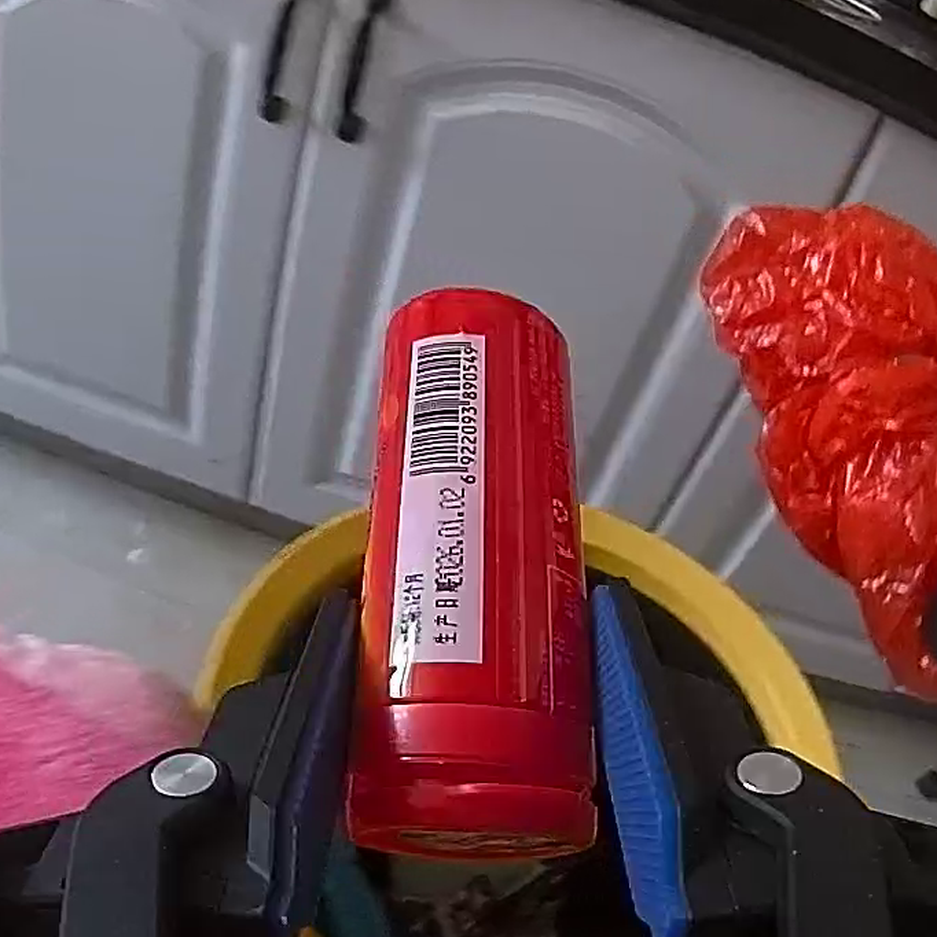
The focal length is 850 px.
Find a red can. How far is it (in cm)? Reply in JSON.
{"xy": [477, 735], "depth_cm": 9.8}
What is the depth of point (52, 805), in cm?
19.1
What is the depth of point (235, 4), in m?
0.563
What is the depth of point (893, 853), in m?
0.069
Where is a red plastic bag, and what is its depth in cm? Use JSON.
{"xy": [844, 313], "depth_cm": 15.5}
